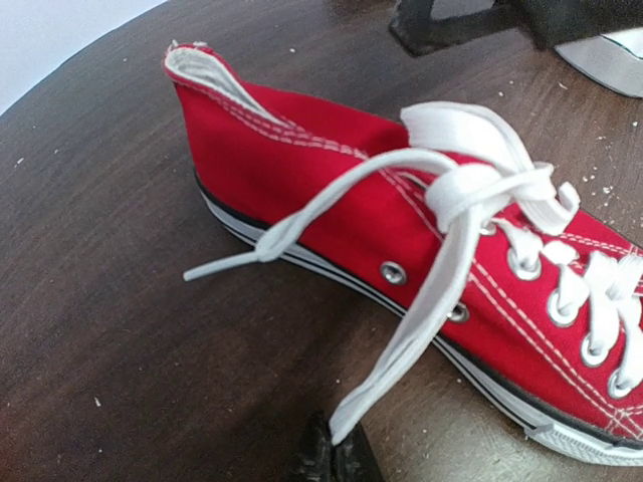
**Depth of point [69, 340] minus depth of point [301, 134]?
[A] 2.4 centimetres
[B] 4.2 centimetres
[C] 7.3 centimetres**
B

**Compare the depth of point [340, 208] and point [48, 358]. Which is farther?
[A] point [340, 208]
[B] point [48, 358]**
B

**Tell me the distance from the viewpoint to point [284, 351].
[A] 5.2 centimetres
[B] 18.8 centimetres
[C] 8.0 centimetres
[D] 12.3 centimetres**
D

**If you stretched a string from point [140, 64] straight to point [340, 208], how long would it be?
[A] 14.7 centimetres
[B] 28.2 centimetres
[C] 54.3 centimetres
[D] 104.4 centimetres**
B

**Work out how far point [408, 182] is from point [69, 340].
[A] 3.9 centimetres
[B] 34.1 centimetres
[C] 16.5 centimetres
[D] 8.0 centimetres**
C

**Where along the depth axis is point [408, 182], counting from the camera?
[A] 15.7 centimetres
[B] 7.7 centimetres**
B

